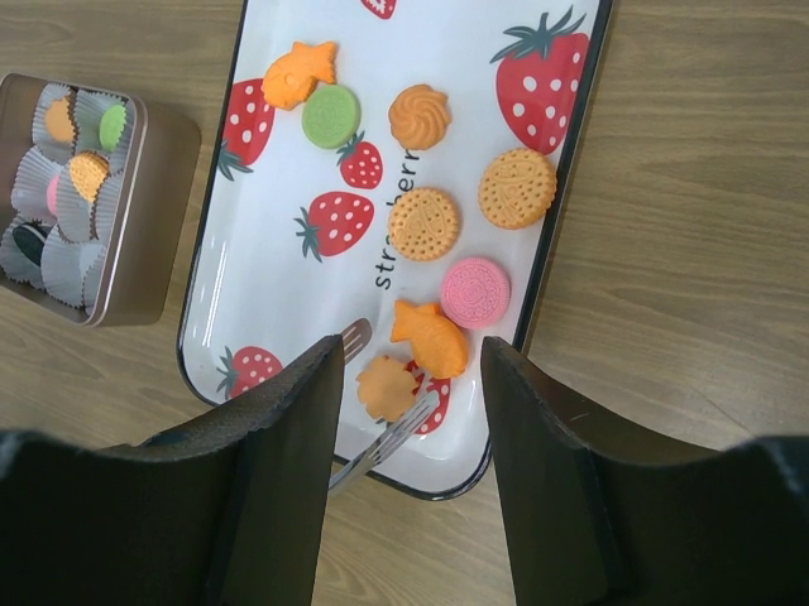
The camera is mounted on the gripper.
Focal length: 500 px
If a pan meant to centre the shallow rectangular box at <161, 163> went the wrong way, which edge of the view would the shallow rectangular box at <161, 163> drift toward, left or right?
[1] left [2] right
[1]
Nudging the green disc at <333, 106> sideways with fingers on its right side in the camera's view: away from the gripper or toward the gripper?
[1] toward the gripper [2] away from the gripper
[2]
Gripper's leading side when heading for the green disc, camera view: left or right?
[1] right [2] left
[2]
